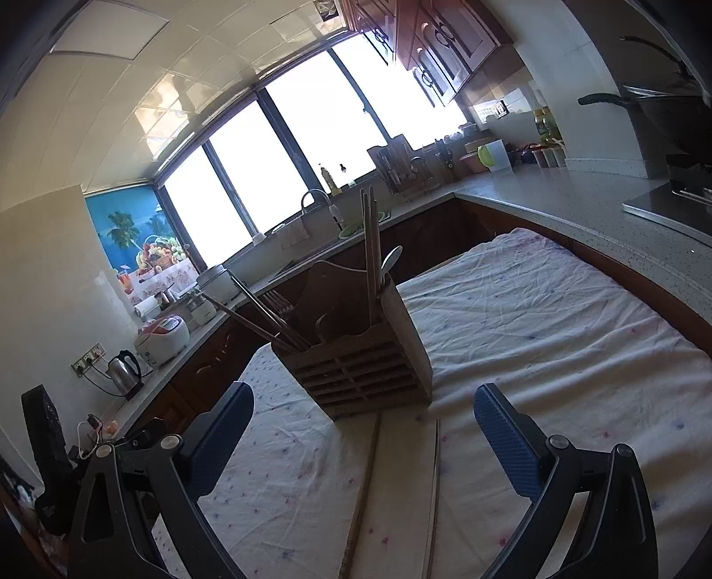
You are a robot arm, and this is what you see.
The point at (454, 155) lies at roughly 58.8 inches from the camera.
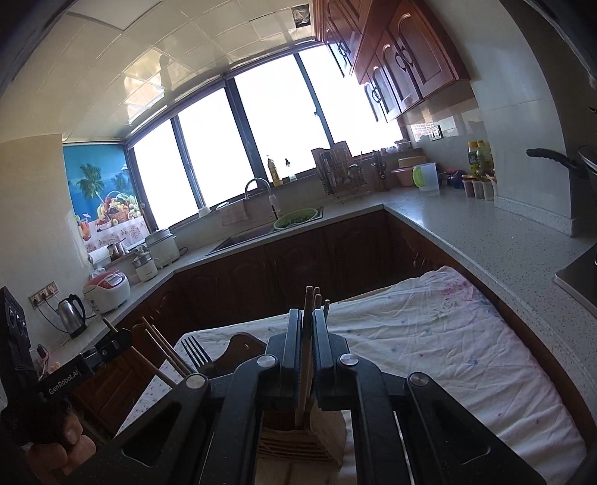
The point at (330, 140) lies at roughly 68.8 inches from the camera.
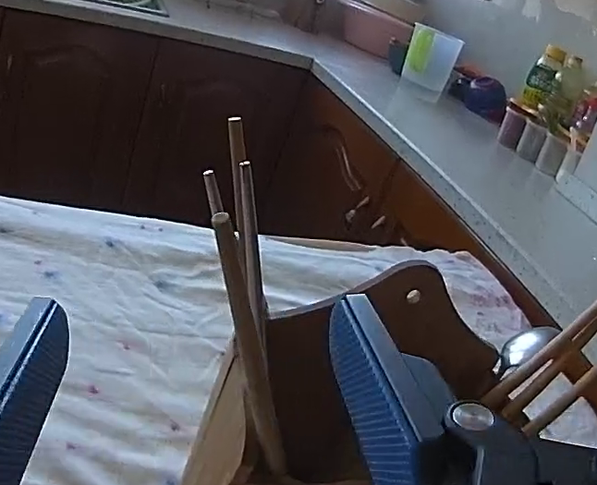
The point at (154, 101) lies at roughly 49.0 inches from the camera.
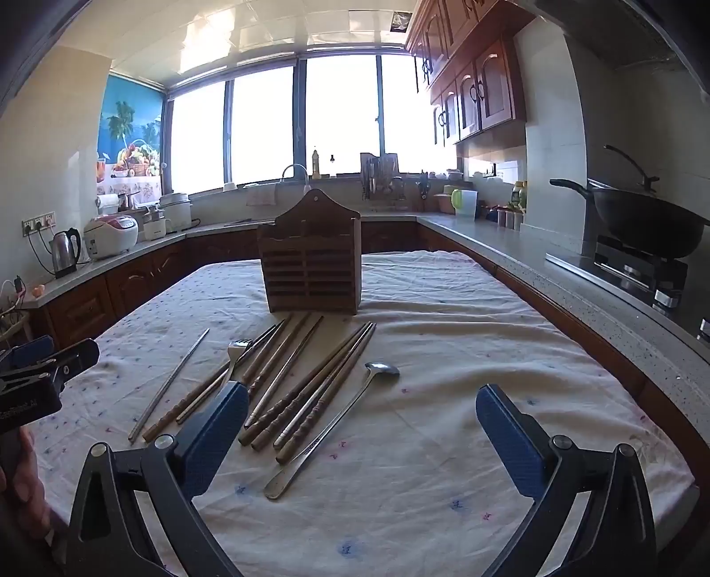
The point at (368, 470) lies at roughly 6.5 inches from the camera.
